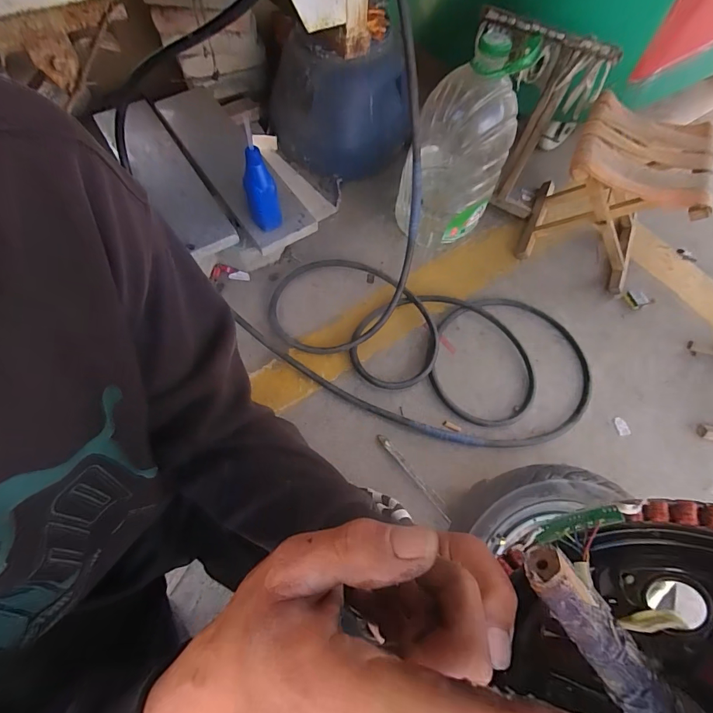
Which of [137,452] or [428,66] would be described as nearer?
[137,452]

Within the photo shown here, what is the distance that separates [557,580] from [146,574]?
46.1cm

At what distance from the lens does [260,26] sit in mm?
1098

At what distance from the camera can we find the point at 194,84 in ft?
3.438

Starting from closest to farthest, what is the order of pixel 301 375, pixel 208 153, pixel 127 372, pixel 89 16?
pixel 127 372, pixel 89 16, pixel 301 375, pixel 208 153

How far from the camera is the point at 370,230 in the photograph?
104.8 centimetres

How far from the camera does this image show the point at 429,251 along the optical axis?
1.040 metres

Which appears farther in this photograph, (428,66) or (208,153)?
(208,153)

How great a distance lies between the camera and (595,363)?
938 millimetres

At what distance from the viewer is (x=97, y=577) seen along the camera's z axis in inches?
14.21

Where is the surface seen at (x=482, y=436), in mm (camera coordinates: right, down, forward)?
(263, 167, 832)

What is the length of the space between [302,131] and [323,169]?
11.1 centimetres

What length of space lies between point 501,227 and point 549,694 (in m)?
1.091

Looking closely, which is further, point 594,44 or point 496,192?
point 496,192

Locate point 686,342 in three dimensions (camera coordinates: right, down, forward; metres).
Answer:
(0.789, -0.034, 0.961)

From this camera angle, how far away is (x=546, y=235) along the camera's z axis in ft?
3.488

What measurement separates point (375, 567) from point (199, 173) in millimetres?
1034

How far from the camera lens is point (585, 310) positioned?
98.2cm

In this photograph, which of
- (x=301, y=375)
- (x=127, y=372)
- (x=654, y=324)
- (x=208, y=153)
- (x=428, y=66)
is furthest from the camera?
(x=208, y=153)

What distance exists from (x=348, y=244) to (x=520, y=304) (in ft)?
1.493

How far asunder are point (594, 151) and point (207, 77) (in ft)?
3.105

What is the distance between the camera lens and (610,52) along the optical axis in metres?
0.863

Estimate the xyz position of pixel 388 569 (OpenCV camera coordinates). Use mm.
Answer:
(12, 79, 146)
